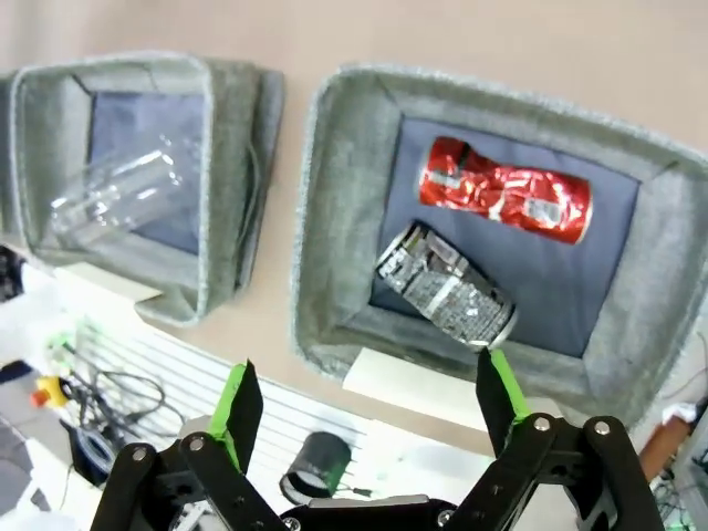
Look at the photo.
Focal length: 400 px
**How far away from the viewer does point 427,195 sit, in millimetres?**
Approximately 274 millimetres.

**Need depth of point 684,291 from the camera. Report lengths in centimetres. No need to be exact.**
Approximately 23 centimetres.

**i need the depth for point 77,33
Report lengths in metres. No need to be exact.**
Approximately 0.37 metres.

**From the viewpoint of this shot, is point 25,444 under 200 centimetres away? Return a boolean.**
True

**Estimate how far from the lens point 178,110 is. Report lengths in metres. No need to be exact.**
Approximately 0.36 metres.

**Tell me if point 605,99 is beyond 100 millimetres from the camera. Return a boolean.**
True

